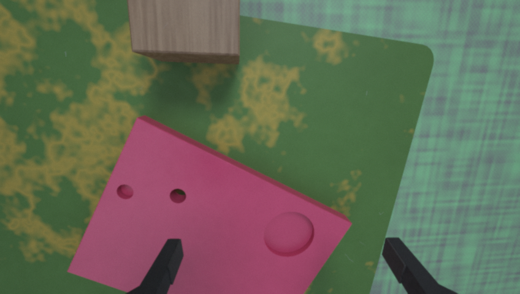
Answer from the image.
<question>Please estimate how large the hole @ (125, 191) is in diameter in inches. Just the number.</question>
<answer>0.4</answer>
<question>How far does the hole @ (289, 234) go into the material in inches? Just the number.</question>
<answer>0.2</answer>
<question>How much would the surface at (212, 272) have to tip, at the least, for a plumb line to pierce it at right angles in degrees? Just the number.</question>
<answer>0</answer>
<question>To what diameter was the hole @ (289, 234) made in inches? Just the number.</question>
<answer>1.5</answer>
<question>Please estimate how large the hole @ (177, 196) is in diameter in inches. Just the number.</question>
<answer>0.4</answer>
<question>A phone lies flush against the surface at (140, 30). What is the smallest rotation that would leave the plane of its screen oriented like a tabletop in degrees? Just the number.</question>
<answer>0</answer>
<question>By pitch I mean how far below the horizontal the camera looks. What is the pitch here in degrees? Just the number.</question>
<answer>75</answer>
